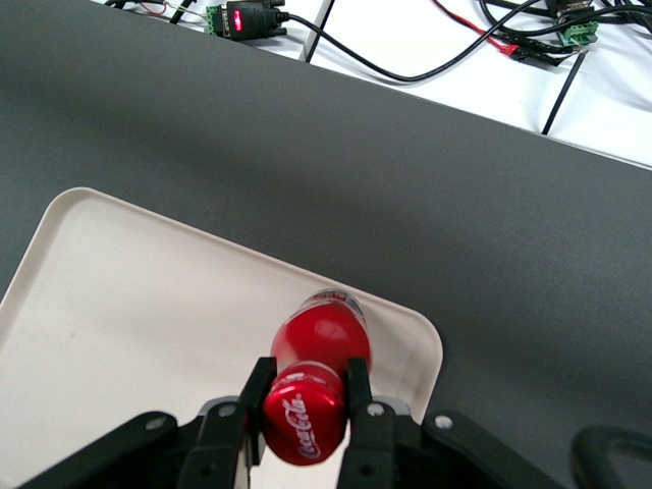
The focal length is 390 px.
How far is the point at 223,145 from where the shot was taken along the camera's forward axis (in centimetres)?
36.7

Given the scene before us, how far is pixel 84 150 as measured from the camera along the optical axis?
1.246 feet

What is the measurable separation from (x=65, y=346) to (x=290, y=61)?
1.097 feet

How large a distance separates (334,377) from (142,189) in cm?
31.2

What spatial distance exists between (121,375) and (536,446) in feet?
1.138

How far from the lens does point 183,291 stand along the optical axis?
13.68 inches

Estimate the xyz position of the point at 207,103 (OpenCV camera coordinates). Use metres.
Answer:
(-0.119, -0.136, 0.376)

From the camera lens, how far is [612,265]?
1.044ft

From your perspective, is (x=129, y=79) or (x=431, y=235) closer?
(x=431, y=235)

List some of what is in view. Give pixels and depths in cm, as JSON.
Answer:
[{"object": "coke bottle", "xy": [315, 382], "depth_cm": 12.2}]

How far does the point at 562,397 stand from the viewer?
30.6 cm

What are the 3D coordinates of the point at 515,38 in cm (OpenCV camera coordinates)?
(17.2, -19.2, 36.1)

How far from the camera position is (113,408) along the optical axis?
33.6cm

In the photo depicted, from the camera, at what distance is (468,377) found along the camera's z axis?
1.034ft

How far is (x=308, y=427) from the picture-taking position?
4.71 inches

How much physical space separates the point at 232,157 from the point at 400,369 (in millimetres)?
240

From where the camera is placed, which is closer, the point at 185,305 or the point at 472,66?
the point at 185,305

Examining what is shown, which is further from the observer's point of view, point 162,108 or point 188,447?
point 162,108
